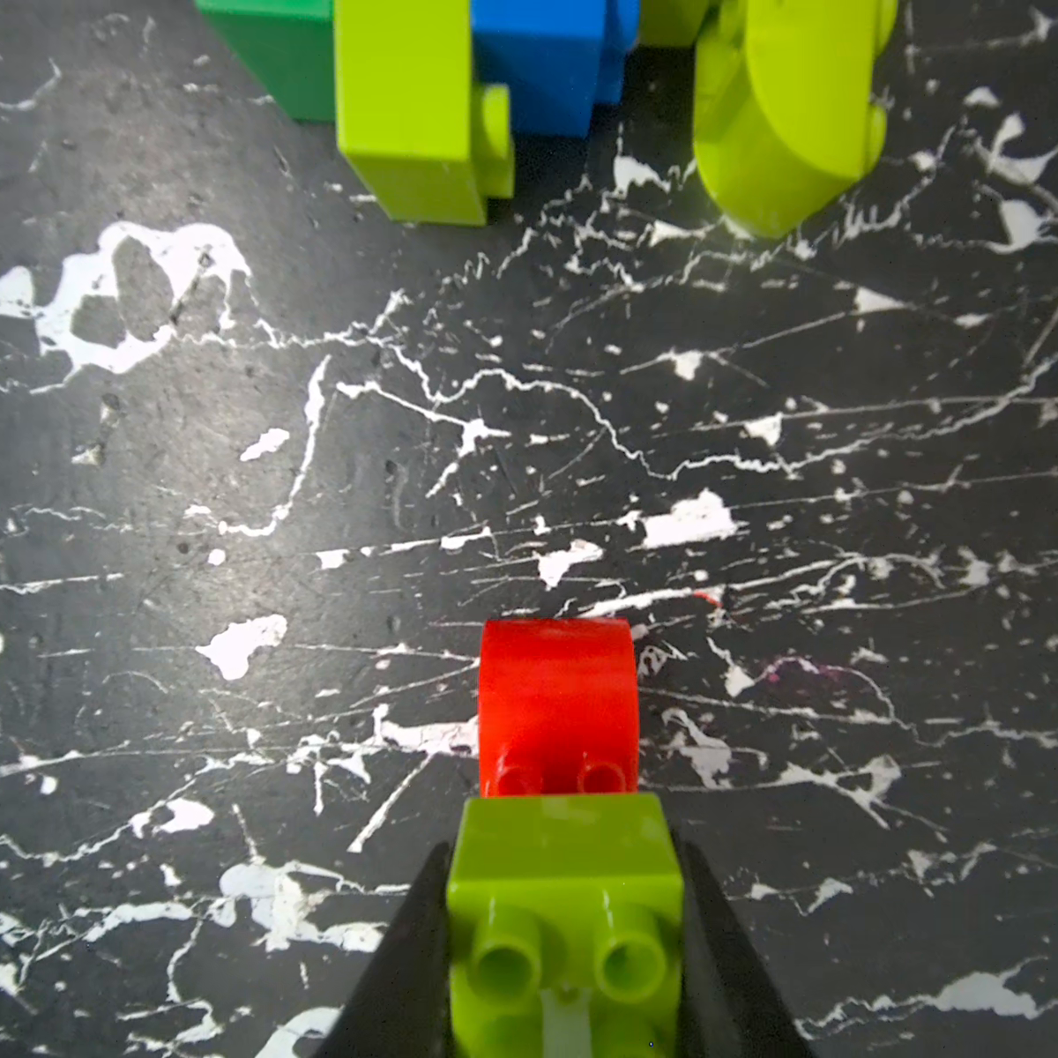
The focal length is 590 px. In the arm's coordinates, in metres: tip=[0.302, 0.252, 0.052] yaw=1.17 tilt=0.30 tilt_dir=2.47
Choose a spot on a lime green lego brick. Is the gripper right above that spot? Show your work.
Lime green lego brick: pixel (564, 897)
Spot straight below the gripper: (576, 876)
Error right in the image ~ -0.003 m
Error up in the image ~ 0.011 m, after correcting for the viewing angle (in raw pixels, the point is below the landing spot)
Image right, in the arm's axes = (cos(yaw), sin(yaw)) = (cos(1.17), sin(1.17)) = (0.390, 0.921)
Image up, in the arm's axes = (-sin(yaw), cos(yaw)) = (-0.921, 0.390)
Move = error right * image right + error up * image up = -0.003 * (0.390, 0.921) + 0.011 * (-0.921, 0.390) = (-0.011, 0.002) m
Goal = tip + move = (0.302, 0.252) + (-0.011, 0.002) = (0.291, 0.254) m
Distance to move = sqrt((-0.011)**2 + 0.002**2) = 0.011 m
Lined up (within 0.02 m)? 0.011 < 0.02, so yes
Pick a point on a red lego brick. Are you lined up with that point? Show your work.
Red lego brick: pixel (558, 677)
Spot straight below the gripper: (576, 876)
Error right in the image ~ -0.003 m
Error up in the image ~ 0.025 m
Image right, in the arm's axes = (cos(yaw), sin(yaw)) = (cos(1.17), sin(1.17)) = (0.390, 0.921)
Image up, in the arm's axes = (-sin(yaw), cos(yaw)) = (-0.921, 0.390)
Move = error right * image right + error up * image up = -0.003 * (0.390, 0.921) + 0.025 * (-0.921, 0.390) = (-0.024, 0.007) m
Goal = tip + move = (0.302, 0.252) + (-0.024, 0.007) = (0.278, 0.259) m
Distance to move = sqrt((-0.024)**2 + 0.007**2) = 0.025 m
Lined up (within 0.02 m)? 0.025 >= 0.02, so no
